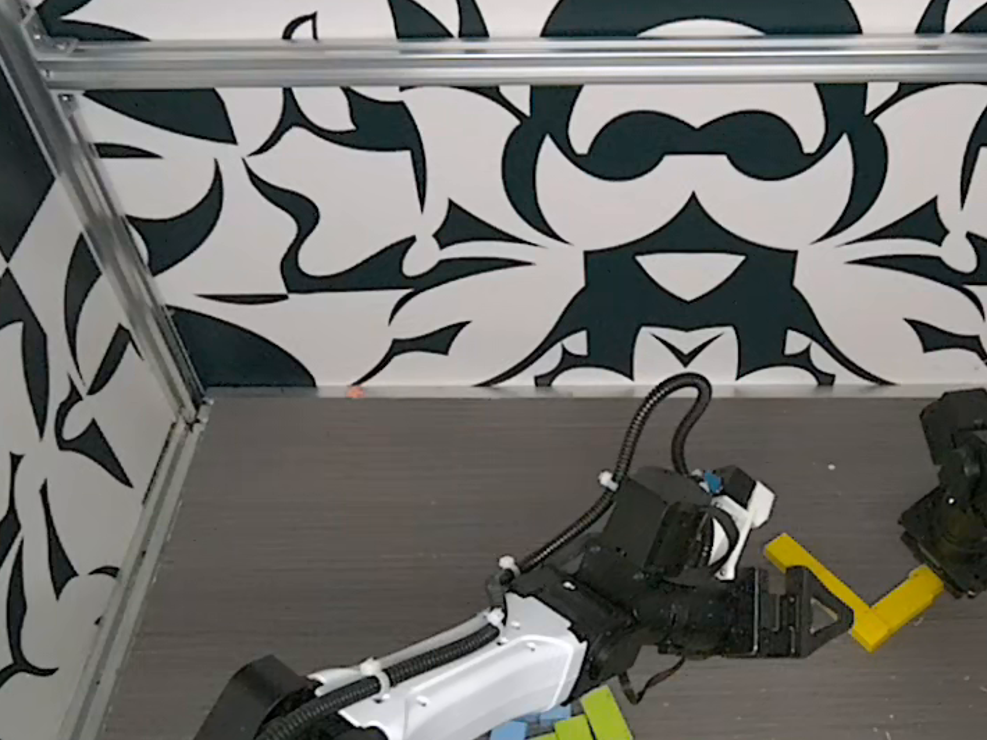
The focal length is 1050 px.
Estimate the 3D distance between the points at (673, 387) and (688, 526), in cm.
9.4
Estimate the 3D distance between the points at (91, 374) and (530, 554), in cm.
63.9
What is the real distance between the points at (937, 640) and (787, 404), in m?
0.34
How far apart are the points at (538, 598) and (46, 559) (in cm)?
61.2
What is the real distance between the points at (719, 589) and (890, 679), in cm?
30.1
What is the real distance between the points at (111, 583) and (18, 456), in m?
0.21
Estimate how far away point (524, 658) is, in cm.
60.3
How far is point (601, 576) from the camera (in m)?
0.71
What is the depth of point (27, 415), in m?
0.97
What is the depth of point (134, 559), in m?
1.15
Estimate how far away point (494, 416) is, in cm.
124.1
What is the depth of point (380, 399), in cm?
124.3
